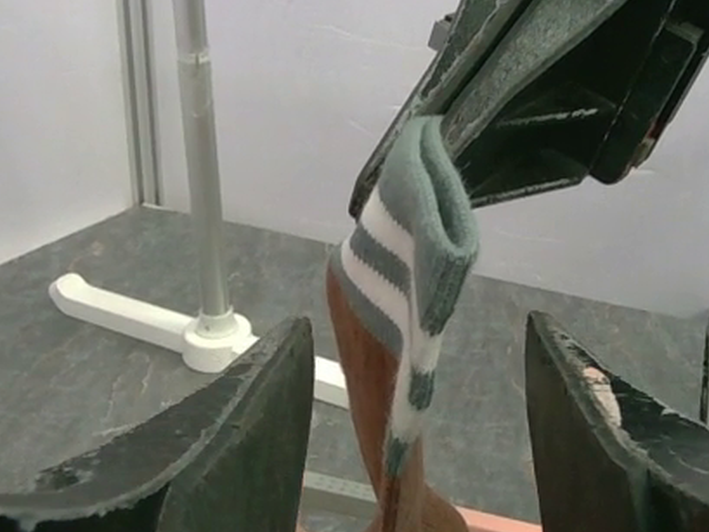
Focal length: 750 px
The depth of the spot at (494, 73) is 6.7 in.
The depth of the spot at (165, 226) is 37.0 in.
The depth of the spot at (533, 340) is 5.1 in.
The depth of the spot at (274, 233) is 36.5 in.
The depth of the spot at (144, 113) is 39.1 in.
